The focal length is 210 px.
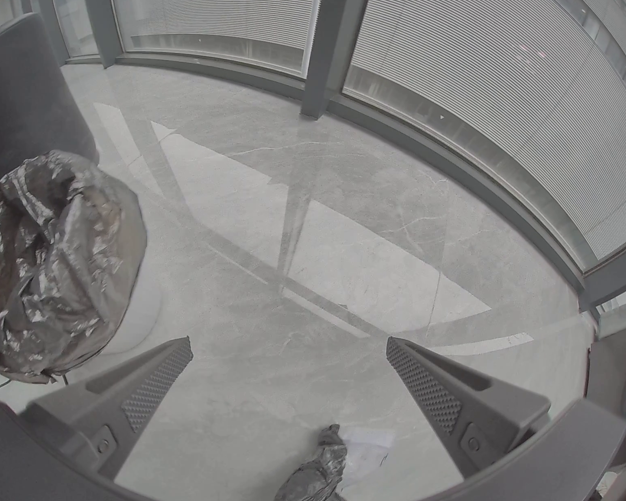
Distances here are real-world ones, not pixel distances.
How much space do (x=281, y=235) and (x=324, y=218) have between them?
9.9 centimetres

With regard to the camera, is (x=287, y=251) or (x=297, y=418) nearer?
(x=297, y=418)

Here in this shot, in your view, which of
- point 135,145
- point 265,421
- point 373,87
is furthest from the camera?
point 373,87

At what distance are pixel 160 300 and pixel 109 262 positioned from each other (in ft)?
0.672

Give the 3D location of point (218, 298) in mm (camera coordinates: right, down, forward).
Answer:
(-155, 82, 326)

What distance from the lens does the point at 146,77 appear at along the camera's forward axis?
23.68 inches

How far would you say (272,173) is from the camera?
0.458m

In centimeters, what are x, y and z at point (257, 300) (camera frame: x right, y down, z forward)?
(-9.1, 8.4, 33.7)

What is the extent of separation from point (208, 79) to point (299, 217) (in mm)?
775

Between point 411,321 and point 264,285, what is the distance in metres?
0.279

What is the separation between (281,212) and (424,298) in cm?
33.8

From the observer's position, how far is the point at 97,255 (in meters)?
0.117

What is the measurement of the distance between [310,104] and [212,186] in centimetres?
40.8

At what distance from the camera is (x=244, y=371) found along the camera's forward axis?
11.30 inches

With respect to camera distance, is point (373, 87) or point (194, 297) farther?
point (373, 87)

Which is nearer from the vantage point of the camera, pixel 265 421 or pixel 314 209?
pixel 265 421

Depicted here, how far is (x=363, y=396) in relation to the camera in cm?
30.3

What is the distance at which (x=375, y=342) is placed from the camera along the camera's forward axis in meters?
0.345

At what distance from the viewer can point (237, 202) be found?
40.6cm

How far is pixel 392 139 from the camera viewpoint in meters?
0.613

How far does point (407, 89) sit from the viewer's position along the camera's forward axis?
1.713ft

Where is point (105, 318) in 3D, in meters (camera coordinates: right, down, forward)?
(-0.177, 0.064, 0.126)

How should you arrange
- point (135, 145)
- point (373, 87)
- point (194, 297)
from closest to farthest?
point (194, 297), point (135, 145), point (373, 87)
